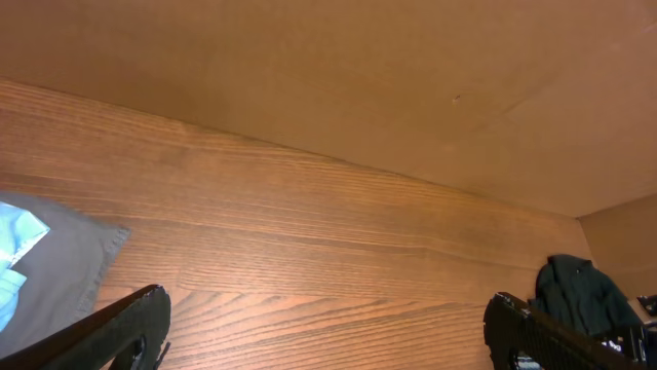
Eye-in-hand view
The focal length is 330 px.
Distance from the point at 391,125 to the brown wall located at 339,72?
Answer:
15 cm
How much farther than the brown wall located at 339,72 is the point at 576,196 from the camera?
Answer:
42 cm
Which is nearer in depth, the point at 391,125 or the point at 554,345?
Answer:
the point at 554,345
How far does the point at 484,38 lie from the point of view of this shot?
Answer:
38 cm
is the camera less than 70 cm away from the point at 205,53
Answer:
yes
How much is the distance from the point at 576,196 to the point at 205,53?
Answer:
91 cm
